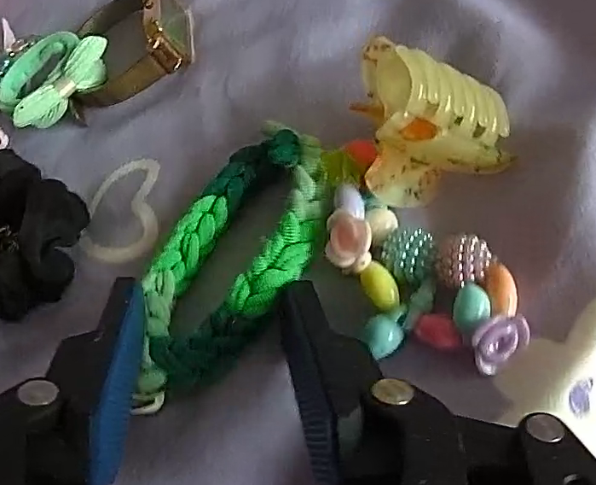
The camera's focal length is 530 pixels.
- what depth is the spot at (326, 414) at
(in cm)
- 8.5 cm
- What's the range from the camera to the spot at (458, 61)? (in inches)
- 5.8 in
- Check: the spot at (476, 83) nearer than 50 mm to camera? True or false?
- false
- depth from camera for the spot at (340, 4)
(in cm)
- 17.2 cm
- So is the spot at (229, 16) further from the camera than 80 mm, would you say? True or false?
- true
